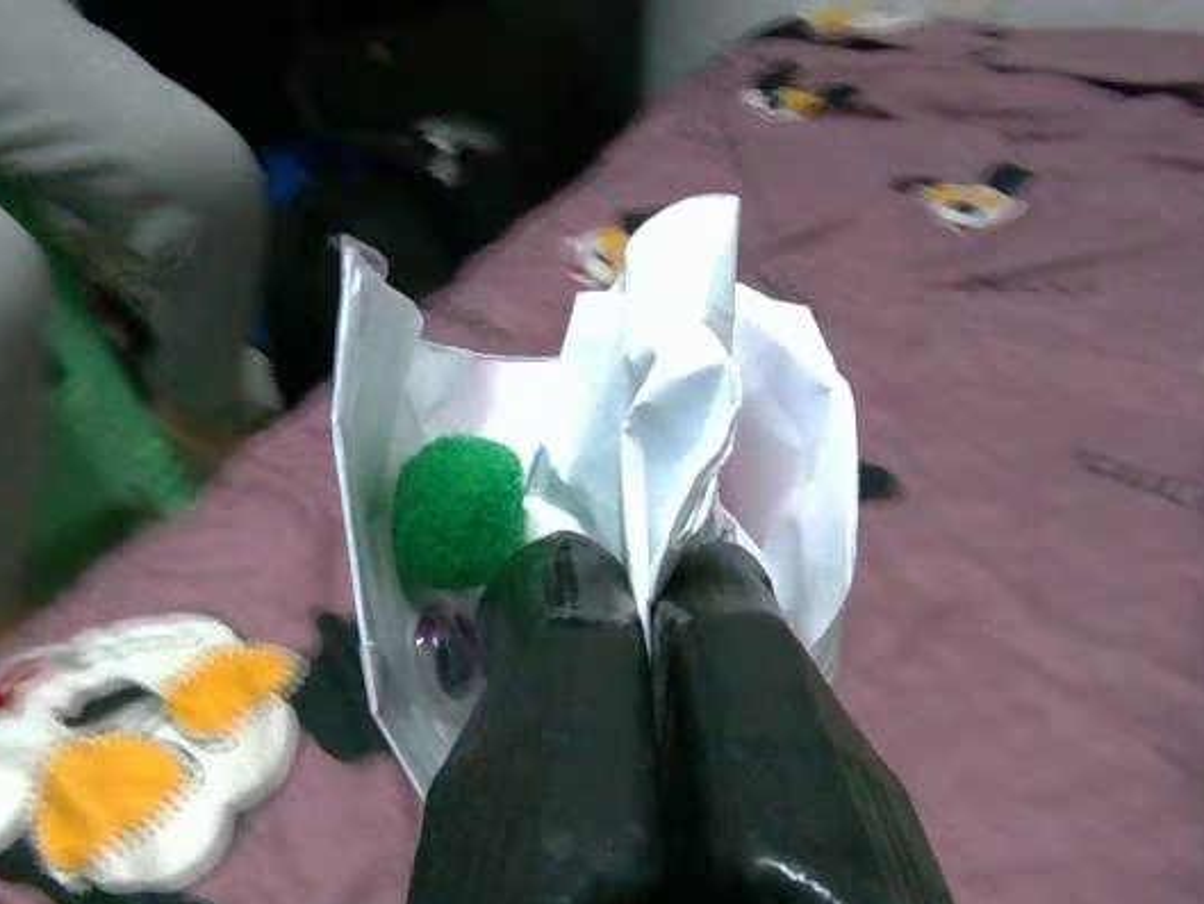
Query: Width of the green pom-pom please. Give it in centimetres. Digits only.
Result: 1.5
